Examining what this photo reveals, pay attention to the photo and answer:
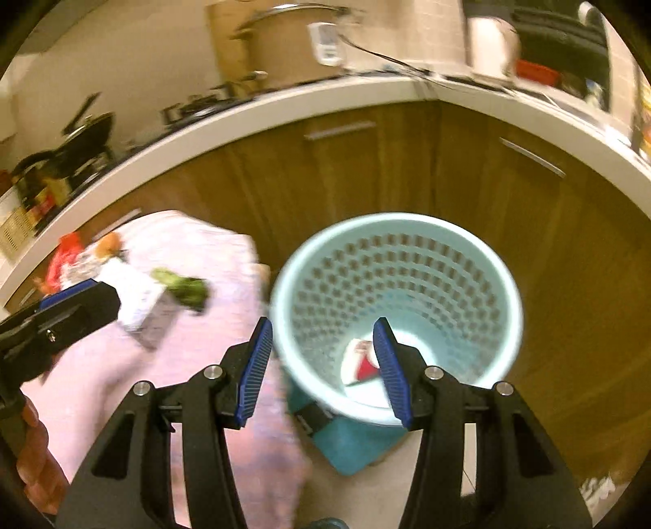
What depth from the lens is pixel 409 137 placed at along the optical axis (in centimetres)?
49.7

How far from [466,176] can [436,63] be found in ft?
2.15

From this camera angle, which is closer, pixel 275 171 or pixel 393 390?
pixel 393 390

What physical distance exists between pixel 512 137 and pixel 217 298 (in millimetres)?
516

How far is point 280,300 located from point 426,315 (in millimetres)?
274

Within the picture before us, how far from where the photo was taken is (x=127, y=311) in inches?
6.75

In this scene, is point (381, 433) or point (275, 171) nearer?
point (381, 433)

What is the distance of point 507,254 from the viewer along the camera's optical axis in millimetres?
441

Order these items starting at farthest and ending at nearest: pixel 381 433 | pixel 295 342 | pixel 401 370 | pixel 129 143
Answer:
1. pixel 129 143
2. pixel 381 433
3. pixel 295 342
4. pixel 401 370

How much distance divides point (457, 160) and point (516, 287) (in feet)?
1.04

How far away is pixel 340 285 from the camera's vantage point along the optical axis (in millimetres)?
376

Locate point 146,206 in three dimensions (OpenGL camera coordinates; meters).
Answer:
(-0.349, 0.114, -0.391)

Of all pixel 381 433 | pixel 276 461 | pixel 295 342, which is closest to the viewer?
pixel 276 461

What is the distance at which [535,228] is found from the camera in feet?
1.12

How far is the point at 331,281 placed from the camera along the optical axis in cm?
35.8

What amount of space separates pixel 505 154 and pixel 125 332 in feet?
2.09

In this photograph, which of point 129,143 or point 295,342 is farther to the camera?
point 129,143

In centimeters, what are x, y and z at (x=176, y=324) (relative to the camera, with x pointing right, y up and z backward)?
(-13.9, -5.6, -20.2)

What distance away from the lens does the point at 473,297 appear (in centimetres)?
29.2

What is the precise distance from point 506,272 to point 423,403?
24.7 centimetres

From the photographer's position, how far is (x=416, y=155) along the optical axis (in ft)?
1.75

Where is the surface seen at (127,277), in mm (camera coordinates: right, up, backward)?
(-209, -14, -206)

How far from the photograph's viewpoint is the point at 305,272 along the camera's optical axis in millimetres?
309
